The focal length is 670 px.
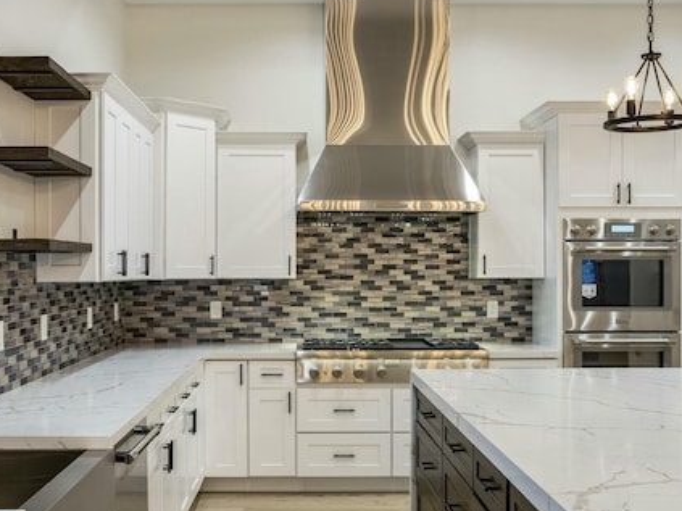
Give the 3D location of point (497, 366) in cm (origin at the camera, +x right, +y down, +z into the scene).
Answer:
(98, 70, 426)

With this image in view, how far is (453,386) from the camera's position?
2.77m

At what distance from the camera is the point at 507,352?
427 centimetres

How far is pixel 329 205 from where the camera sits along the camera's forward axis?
13.8ft

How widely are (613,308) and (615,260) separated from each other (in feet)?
0.99

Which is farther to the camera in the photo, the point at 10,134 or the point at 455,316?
the point at 455,316

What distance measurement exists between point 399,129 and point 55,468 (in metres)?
3.11

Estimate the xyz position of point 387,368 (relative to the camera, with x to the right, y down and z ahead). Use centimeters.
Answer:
(28, 70, 414)

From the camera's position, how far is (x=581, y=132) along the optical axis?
4.34m

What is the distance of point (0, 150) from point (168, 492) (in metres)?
1.60

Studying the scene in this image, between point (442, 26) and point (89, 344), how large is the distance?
2987mm

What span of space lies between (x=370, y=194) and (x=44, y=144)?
1.96 meters

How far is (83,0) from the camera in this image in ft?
12.3

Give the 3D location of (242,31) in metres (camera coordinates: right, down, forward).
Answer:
(-0.70, -1.59, 4.77)

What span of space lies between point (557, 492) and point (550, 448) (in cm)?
36

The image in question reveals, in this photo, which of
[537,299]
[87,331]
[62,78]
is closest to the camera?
[62,78]

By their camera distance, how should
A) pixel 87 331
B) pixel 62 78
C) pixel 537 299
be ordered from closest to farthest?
pixel 62 78 → pixel 87 331 → pixel 537 299

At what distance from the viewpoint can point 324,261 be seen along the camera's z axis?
4787 mm

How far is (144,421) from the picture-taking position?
97.2 inches

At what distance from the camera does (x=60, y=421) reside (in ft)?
7.07

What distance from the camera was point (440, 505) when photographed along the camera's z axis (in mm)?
2635

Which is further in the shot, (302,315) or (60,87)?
(302,315)

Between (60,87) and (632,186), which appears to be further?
(632,186)
